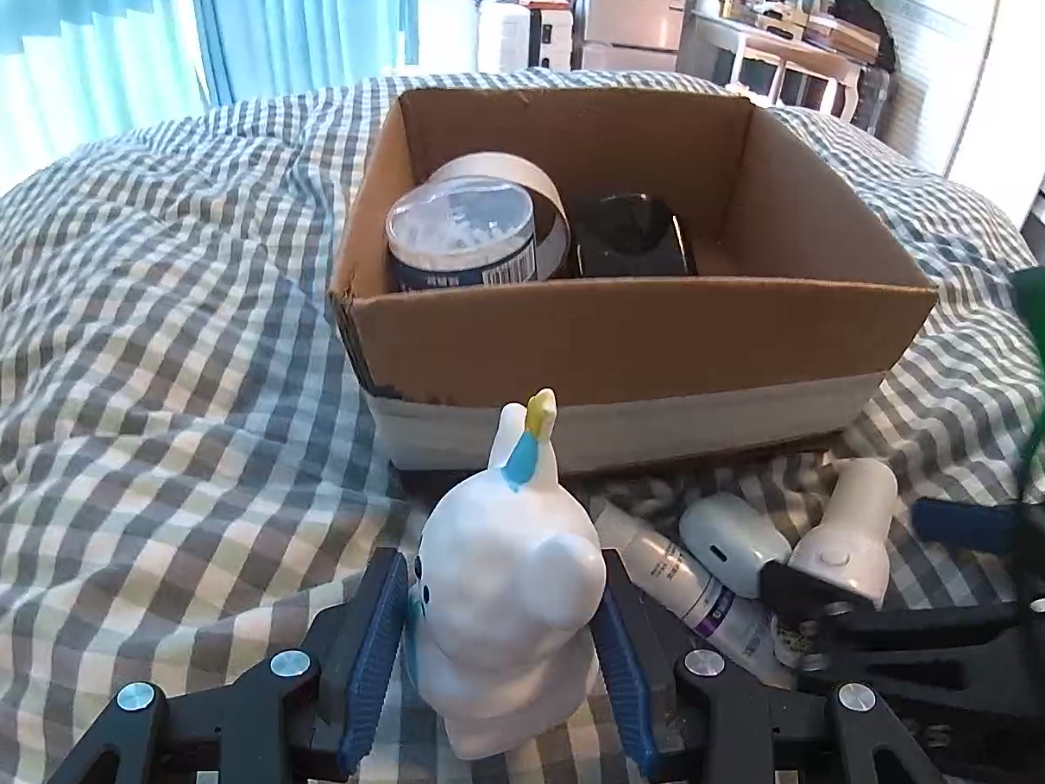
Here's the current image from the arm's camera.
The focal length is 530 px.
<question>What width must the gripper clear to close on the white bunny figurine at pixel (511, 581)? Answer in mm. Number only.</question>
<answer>34</answer>
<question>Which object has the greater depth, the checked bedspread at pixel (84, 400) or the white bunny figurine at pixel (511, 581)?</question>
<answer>checked bedspread</answer>
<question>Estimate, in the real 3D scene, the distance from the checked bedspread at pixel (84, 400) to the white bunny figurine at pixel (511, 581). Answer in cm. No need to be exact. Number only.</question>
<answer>18</answer>
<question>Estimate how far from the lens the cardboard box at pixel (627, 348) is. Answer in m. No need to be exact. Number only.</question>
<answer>0.16</answer>
